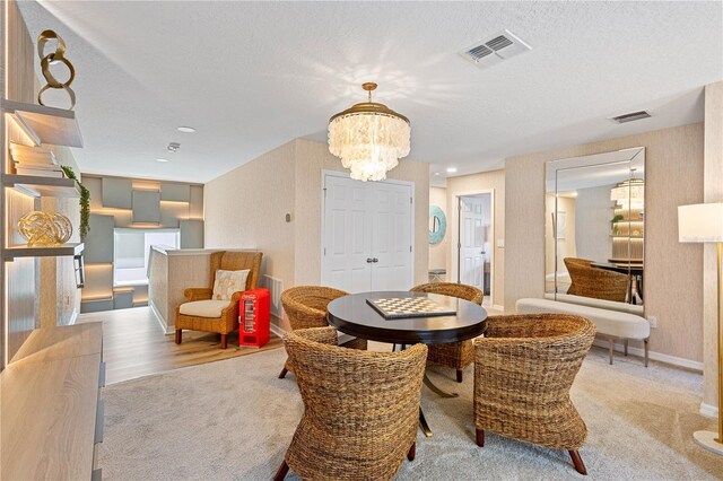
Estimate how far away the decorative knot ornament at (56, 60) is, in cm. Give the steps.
Edges: (43, 30), (44, 105)
Actual span ~ 31.4 cm
Apparent span = sqrt((44 - 43)**2 + (105 - 30)**2) = 75 px
Focal length ~ 350 px
Depth = focal length * actual span / apparent span = 350 * 31.4 / 75 = 146.5 cm
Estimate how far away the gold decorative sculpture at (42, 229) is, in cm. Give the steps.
Edges: (17, 228), (72, 228)
Actual span ~ 24.0 cm
Apparent span = 72 - 17 = 55 px
Depth = focal length * actual span / apparent span = 350 * 24.0 / 55 = 152.7 cm
